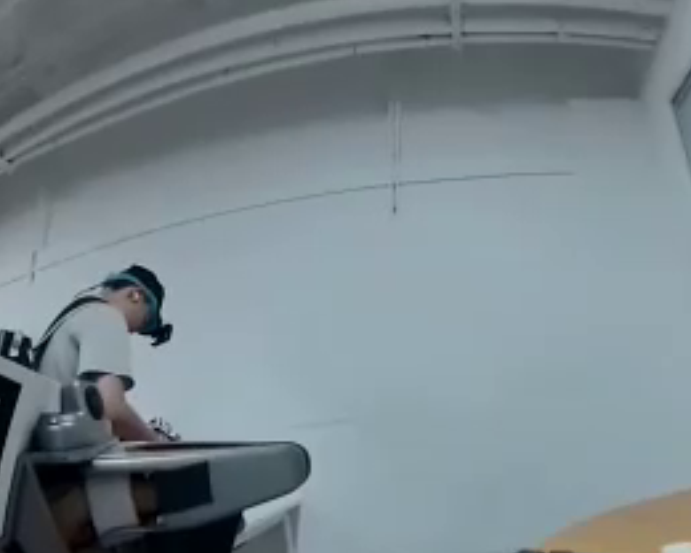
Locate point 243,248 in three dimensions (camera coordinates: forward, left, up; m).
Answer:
(2.256, 0.523, 0.145)

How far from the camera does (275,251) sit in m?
2.18

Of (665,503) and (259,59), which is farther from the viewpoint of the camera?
(259,59)

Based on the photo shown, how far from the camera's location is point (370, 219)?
6.741ft

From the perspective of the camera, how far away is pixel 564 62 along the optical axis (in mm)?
2056

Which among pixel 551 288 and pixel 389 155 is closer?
pixel 551 288

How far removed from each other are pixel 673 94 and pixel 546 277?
1107mm

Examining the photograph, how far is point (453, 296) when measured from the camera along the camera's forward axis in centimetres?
178.0

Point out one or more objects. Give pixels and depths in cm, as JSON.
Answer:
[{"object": "container", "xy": [679, 549], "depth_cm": 32.4}]

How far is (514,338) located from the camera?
161.3cm

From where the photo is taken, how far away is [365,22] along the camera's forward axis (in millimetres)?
1914

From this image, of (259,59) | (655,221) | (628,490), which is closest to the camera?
(628,490)

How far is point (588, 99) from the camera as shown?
6.268 feet

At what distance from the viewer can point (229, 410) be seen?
6.568 feet

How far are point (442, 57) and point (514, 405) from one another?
2.03 metres

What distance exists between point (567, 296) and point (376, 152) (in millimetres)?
1237

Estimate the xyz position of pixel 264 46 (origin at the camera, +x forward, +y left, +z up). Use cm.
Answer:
(207.4, 46.7, 111.7)

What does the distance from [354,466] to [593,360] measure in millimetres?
1160
